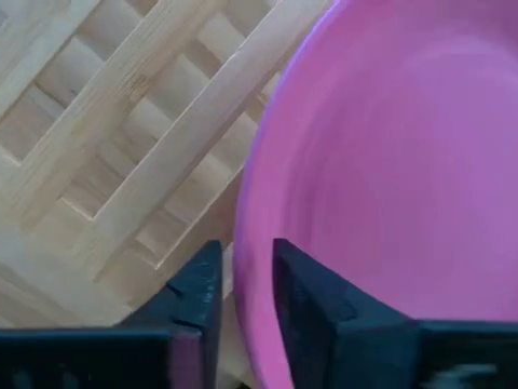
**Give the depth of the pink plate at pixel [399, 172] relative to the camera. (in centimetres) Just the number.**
12.7

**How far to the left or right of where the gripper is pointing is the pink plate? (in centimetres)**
5.7 right

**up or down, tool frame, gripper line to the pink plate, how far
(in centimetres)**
1.9 up

